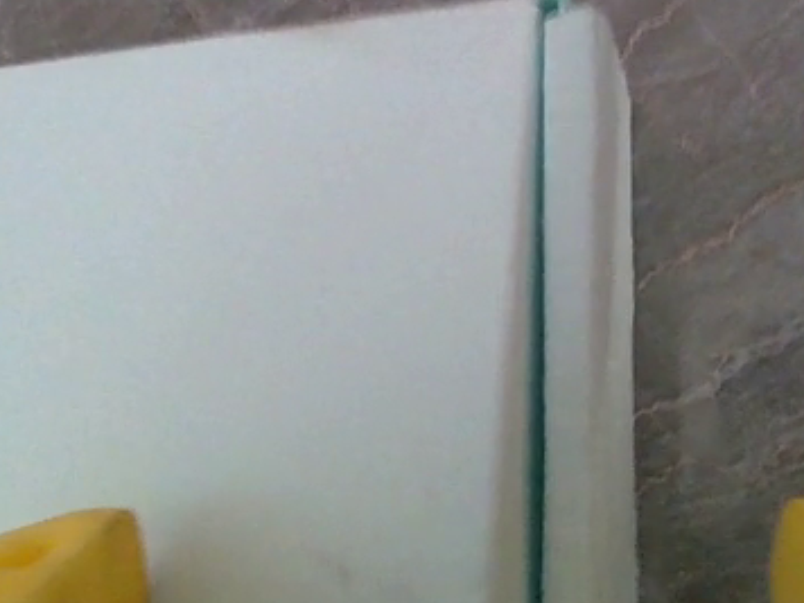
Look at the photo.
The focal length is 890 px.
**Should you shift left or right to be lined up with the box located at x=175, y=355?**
Left

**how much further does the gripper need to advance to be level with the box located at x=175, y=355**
21 millimetres

